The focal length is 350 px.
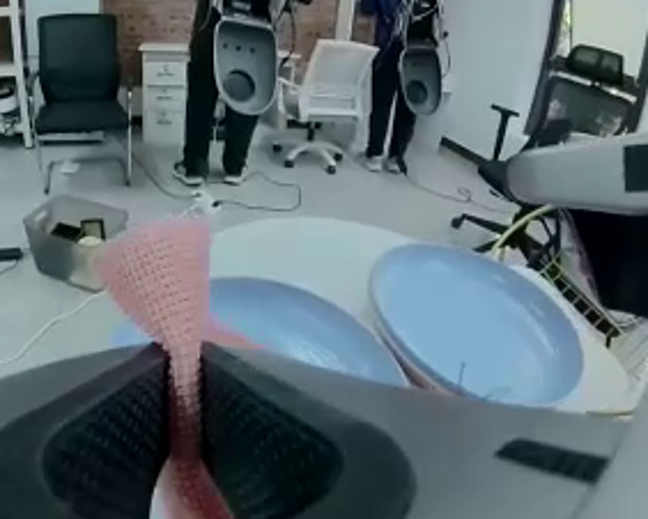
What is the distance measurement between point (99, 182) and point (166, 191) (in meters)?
0.408

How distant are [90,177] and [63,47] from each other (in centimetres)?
80.3

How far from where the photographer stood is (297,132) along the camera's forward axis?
2.786 m

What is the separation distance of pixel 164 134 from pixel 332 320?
7.821ft

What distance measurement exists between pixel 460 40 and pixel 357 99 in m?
1.651

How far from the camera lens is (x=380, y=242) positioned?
0.540 metres

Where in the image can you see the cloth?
(166, 267)

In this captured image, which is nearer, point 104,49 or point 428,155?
point 104,49

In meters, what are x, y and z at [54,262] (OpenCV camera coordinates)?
(-0.925, 0.060, 0.992)

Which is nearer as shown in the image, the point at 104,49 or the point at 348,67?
the point at 104,49

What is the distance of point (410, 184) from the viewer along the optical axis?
8.403 feet

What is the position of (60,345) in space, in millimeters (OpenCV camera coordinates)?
(-770, 317, 884)

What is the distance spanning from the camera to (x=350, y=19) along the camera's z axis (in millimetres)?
2596

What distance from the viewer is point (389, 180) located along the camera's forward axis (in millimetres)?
2536

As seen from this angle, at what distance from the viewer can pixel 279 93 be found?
225.7 cm

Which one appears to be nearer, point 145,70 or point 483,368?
point 483,368

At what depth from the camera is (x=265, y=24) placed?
141.2cm

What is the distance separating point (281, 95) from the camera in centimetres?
225.6
